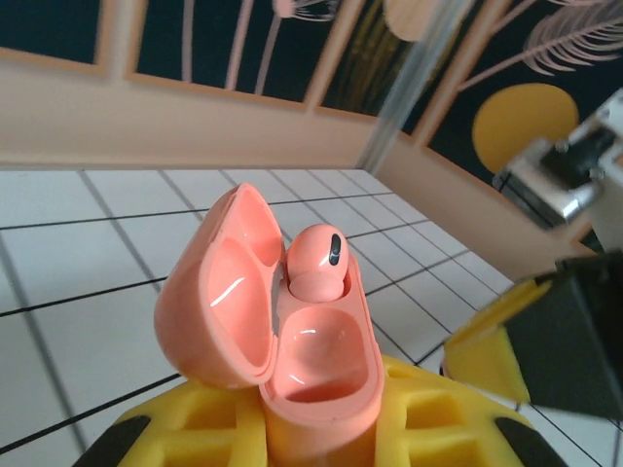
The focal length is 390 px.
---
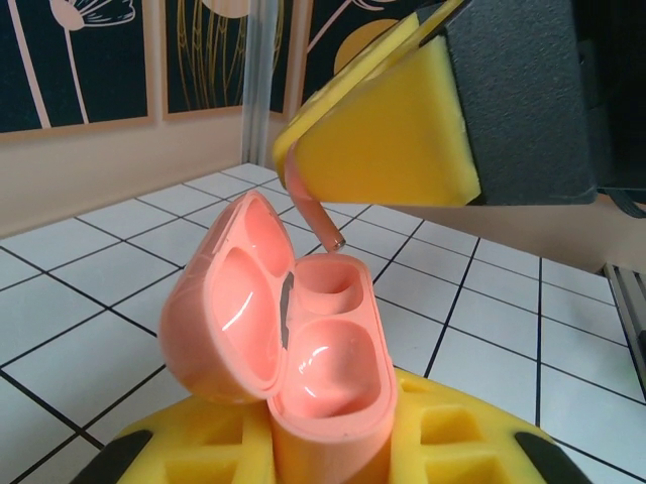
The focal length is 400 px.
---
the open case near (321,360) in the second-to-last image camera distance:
7.2 cm.
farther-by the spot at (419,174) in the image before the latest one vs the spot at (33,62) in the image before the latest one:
47.5 cm.
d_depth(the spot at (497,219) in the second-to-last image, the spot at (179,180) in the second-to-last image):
24.4 cm.
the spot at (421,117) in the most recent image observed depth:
7.9 cm.
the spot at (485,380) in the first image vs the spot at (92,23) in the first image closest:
The spot at (485,380) in the first image.
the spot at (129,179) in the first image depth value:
48.2 cm.
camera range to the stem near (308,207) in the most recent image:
9.7 cm.
